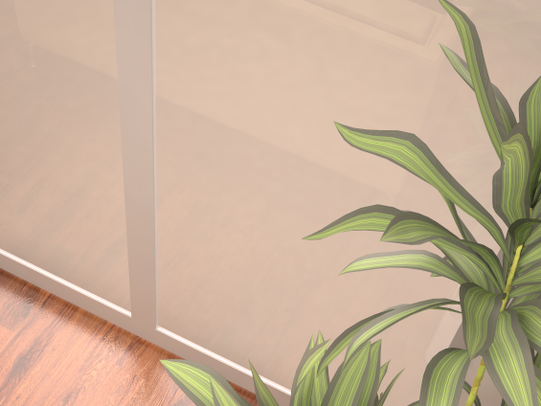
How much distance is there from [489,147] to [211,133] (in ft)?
2.29

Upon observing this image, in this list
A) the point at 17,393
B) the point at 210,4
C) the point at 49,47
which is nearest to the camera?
the point at 210,4

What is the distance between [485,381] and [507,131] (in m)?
1.18

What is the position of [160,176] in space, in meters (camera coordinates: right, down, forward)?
(-0.30, -0.07, 2.37)

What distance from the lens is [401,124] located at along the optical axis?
188cm

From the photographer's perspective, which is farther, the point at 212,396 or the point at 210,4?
the point at 210,4

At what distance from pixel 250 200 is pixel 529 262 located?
3.47 ft

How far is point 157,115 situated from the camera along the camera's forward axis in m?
2.21

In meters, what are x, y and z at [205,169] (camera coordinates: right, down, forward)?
(-0.17, -0.09, 2.26)

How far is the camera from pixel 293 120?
2.01m

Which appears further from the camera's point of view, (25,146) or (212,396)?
(25,146)

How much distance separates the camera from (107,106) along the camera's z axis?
228 centimetres

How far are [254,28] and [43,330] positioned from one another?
161 cm

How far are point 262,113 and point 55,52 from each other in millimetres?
595

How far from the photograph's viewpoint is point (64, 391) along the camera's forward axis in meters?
2.87

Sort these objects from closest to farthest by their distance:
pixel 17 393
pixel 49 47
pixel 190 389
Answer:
pixel 190 389, pixel 49 47, pixel 17 393

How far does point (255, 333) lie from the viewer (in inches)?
105

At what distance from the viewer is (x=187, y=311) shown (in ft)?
9.10

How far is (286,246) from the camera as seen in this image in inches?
91.3

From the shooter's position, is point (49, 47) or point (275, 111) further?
point (49, 47)

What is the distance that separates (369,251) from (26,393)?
1391mm

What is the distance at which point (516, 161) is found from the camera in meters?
1.09

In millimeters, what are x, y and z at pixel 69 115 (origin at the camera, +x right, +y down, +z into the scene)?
(-555, -239, 2379)
